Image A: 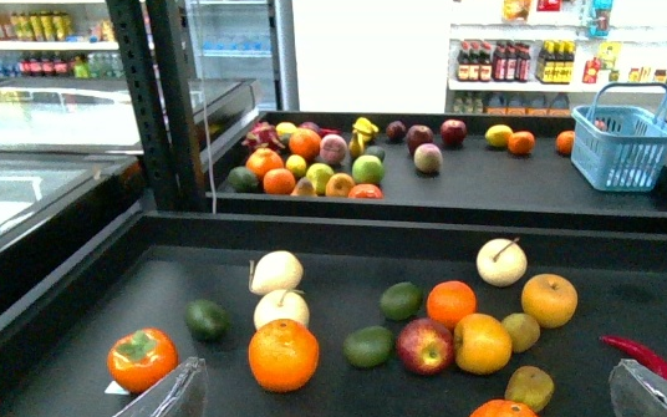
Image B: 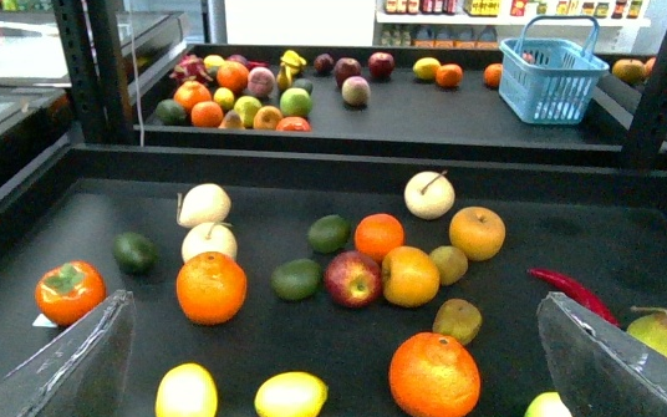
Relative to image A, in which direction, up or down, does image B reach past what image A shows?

down

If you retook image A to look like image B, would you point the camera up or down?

down

